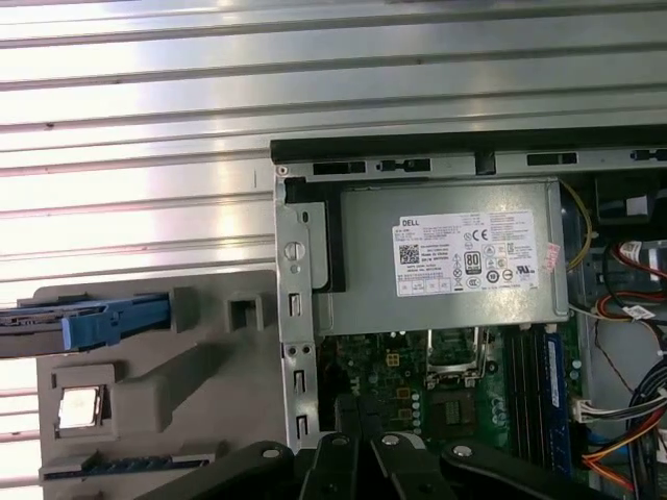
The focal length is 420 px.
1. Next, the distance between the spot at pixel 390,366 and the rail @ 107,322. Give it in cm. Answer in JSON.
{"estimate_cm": 21.9}
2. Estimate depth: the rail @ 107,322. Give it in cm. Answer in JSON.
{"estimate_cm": 23.6}
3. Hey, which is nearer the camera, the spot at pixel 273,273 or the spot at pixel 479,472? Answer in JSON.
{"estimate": "spot at pixel 479,472"}
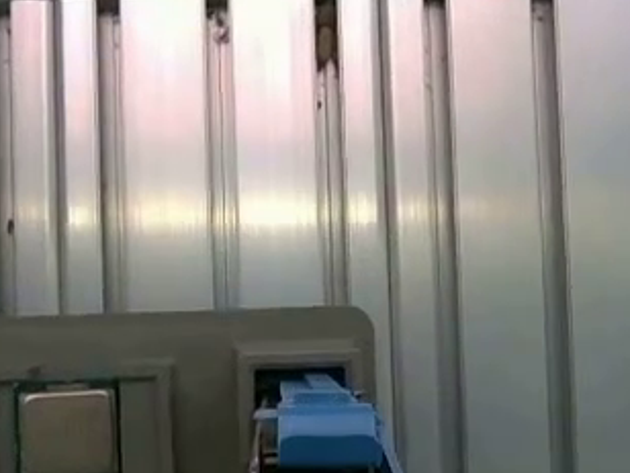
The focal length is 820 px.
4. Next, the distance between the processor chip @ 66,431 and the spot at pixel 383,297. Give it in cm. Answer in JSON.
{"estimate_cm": 12.0}
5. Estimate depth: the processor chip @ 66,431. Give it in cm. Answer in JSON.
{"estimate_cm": 26.6}
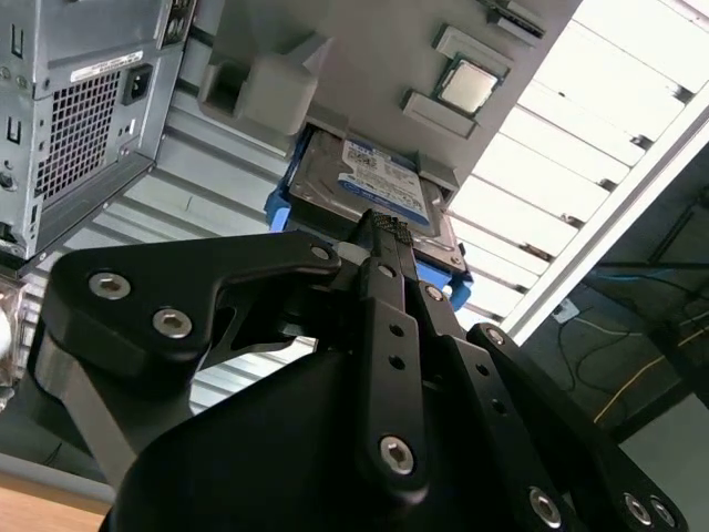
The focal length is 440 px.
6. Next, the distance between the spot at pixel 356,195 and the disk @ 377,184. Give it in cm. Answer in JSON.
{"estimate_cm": 3.4}
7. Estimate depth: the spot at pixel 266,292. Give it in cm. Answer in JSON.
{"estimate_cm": 10.1}
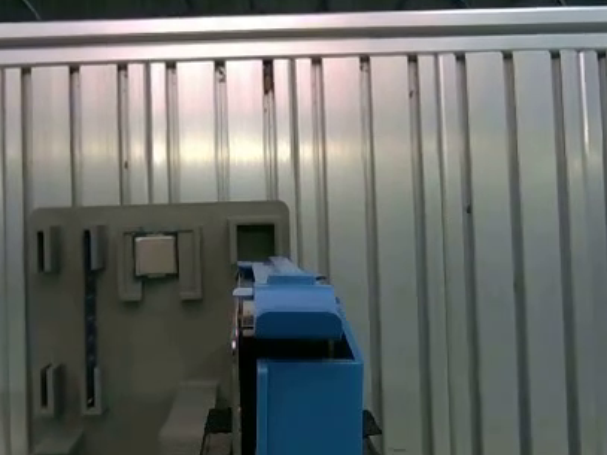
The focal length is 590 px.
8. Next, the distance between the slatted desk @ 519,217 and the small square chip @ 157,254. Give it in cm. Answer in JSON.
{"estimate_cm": 29.8}
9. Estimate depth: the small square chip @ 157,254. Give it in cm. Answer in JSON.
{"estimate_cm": 45.6}
